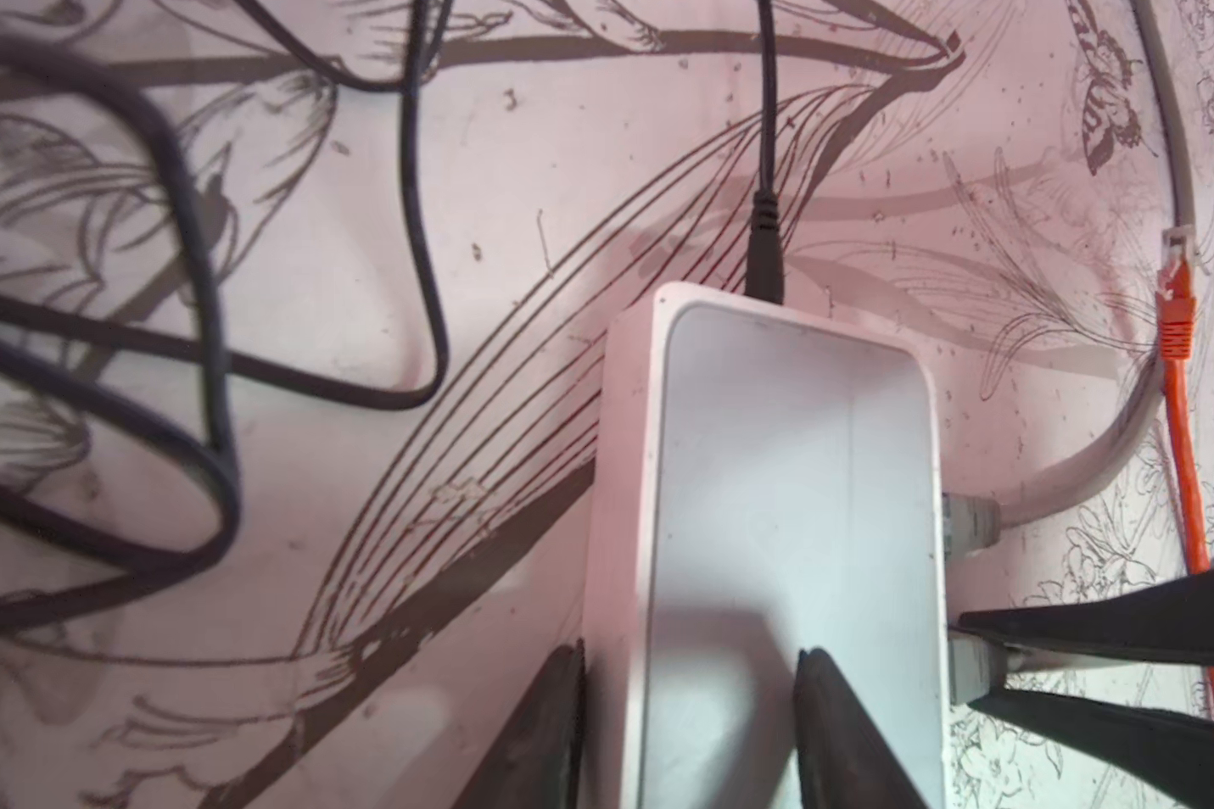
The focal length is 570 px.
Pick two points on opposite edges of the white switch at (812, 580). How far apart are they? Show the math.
True span ≈ 7.0 cm
Endpoints: (585, 580), (943, 580)
Span in pixels = 943 − 585 = 358 px
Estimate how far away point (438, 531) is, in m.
0.094
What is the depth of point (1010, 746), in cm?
15.0
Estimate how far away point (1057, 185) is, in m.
0.211
